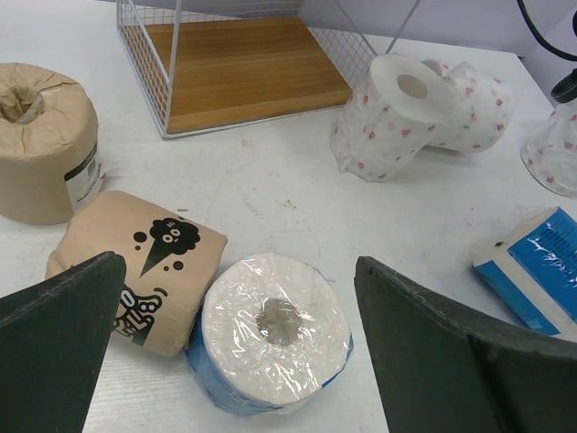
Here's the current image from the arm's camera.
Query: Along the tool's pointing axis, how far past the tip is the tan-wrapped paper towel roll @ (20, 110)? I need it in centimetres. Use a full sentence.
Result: The tan-wrapped paper towel roll @ (20, 110) lies ahead of the gripper tips, along the gripper axis, by 20 cm.
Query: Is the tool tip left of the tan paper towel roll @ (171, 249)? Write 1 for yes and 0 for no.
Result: 0
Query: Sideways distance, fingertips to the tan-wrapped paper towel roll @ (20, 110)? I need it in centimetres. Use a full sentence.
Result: The lateral offset of the tan-wrapped paper towel roll @ (20, 110) from the gripper fingertips is 19 cm to the left.
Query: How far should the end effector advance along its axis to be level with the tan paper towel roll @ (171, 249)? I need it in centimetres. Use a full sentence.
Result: Along where the gripper points, the separation between its tips and the tan paper towel roll @ (171, 249) is 9 cm.
